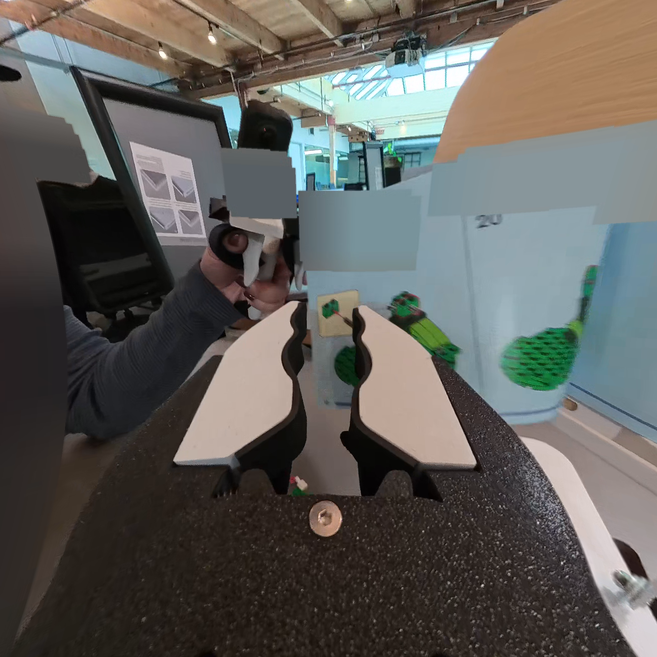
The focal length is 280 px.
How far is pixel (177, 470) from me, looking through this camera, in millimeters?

Around 60 mm.

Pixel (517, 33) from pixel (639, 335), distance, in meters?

That's roughly 0.219 m.

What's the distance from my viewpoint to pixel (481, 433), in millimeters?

Around 69 mm.

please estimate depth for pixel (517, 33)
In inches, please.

It's roughly 7.6 in from the lens.

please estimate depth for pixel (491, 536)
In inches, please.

Maybe 1.9 in.

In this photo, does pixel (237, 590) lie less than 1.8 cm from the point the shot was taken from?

no

